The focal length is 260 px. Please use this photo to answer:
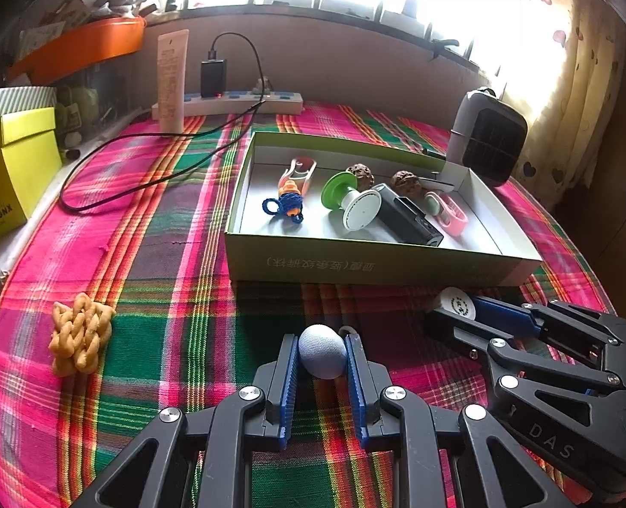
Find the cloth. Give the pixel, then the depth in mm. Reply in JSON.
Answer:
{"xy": [158, 250], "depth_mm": 156}

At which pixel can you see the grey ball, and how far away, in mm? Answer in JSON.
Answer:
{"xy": [323, 356], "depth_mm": 103}

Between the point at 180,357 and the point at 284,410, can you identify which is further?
the point at 180,357

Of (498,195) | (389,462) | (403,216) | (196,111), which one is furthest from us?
(196,111)

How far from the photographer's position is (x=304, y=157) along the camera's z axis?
0.745ft

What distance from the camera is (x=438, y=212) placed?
221mm

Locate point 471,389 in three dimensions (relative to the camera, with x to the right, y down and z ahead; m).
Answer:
(0.091, 0.076, 0.117)

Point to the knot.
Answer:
(79, 333)

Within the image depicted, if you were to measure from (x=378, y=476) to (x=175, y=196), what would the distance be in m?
0.237

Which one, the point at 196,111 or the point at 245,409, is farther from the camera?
the point at 196,111

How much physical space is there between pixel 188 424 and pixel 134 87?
0.633 metres

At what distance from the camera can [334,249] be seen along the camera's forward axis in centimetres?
13.3

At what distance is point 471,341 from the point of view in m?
0.104

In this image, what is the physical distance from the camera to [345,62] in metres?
0.470

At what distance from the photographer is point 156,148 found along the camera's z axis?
0.262m

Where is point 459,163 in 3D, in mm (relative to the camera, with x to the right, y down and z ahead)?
(202, -130, 313)

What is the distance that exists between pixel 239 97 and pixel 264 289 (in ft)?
1.203

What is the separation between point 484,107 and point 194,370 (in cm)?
40.1

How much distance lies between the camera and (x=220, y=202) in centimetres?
20.0

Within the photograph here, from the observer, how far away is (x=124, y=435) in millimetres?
77
